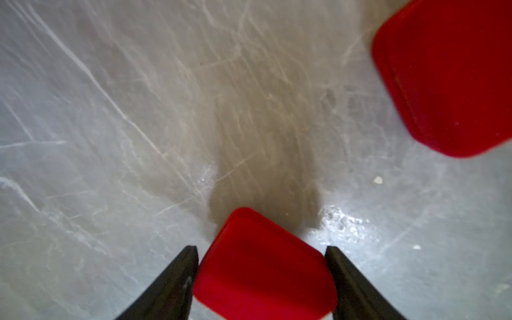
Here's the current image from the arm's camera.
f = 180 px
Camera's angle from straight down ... 23 deg
